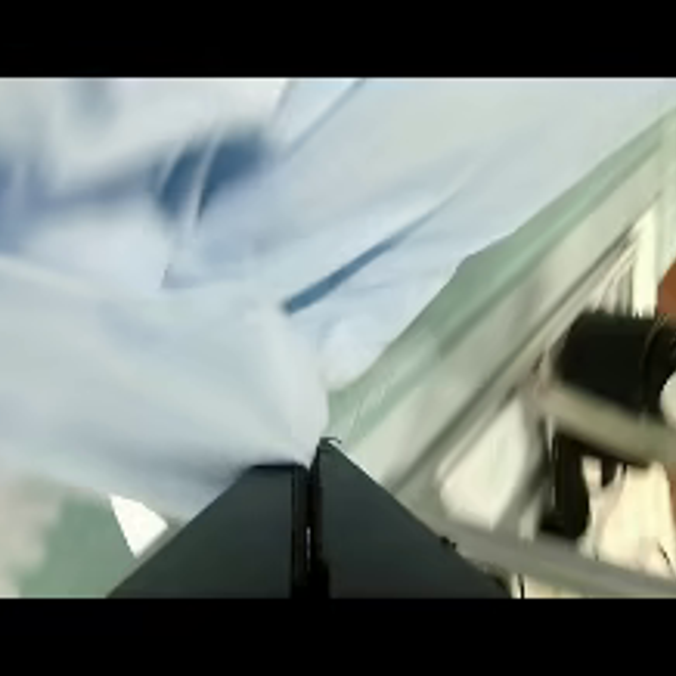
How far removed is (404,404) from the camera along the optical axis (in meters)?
0.53

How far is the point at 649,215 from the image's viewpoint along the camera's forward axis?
0.86 meters

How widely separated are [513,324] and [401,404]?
0.16 metres

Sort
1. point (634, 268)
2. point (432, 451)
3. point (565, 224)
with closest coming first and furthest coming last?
point (432, 451) < point (565, 224) < point (634, 268)

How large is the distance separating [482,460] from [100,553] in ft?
1.16

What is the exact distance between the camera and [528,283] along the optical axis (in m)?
0.65

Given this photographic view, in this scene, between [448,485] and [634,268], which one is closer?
[448,485]

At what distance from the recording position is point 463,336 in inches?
22.73

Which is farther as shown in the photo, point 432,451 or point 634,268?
point 634,268

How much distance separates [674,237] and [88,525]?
2.726ft

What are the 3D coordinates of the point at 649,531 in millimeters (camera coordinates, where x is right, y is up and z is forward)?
(385, -240, 929)

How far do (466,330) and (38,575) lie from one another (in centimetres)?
36.1

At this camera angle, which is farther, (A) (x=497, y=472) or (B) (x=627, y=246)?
(B) (x=627, y=246)

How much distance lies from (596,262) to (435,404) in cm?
30.1

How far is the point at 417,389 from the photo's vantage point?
0.54m

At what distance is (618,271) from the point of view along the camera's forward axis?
78.0cm

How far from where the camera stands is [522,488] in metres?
0.69

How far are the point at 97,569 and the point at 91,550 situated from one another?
1.1cm

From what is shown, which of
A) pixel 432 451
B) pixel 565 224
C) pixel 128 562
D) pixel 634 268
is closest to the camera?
pixel 128 562

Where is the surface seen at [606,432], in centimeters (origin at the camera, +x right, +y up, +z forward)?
(22.8, -8.0, 63.8)

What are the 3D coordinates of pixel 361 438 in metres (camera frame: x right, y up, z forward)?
(0.015, -0.067, 0.497)

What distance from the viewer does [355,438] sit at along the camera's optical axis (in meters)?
0.49

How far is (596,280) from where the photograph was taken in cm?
73.6
